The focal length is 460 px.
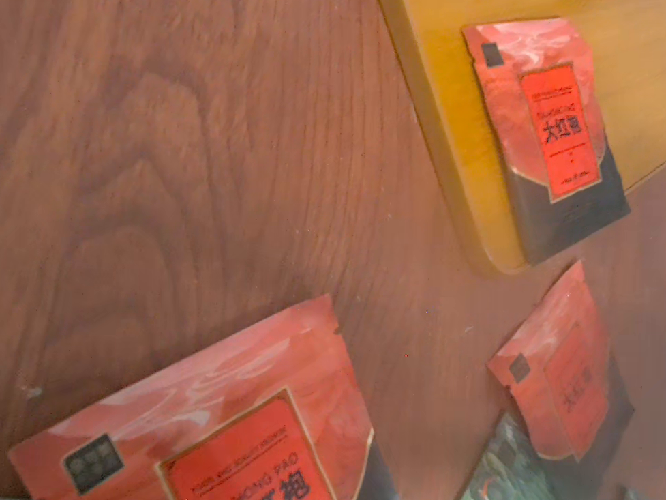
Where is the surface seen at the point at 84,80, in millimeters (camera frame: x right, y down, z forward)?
(-58, -37, 123)

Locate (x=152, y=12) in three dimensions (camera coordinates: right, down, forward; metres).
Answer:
(-0.046, -0.057, 0.133)

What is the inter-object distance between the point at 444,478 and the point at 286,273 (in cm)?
9.1

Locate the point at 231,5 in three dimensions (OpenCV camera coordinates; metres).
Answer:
(-0.028, -0.065, 0.144)

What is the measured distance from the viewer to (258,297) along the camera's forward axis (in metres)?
0.135

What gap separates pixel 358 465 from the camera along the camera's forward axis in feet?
0.460

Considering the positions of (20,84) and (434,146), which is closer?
(20,84)

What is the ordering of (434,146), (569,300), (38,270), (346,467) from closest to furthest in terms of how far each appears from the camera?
(38,270)
(346,467)
(434,146)
(569,300)

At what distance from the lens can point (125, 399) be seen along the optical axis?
114 millimetres

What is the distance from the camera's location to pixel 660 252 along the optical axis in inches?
10.18

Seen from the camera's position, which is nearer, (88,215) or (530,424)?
(88,215)

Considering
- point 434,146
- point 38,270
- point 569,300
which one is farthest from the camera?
point 569,300

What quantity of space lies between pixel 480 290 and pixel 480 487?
7.2 centimetres

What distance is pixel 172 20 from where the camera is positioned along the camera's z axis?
136 mm

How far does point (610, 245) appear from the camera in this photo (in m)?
0.230

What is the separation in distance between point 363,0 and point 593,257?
15.8cm

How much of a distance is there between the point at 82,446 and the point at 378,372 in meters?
0.084

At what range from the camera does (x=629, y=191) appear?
0.246 metres

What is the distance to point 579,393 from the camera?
20.0 cm

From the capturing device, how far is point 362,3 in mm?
168

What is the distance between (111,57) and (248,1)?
44 mm

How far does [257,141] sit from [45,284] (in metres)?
0.064

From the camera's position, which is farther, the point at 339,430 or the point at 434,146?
the point at 434,146
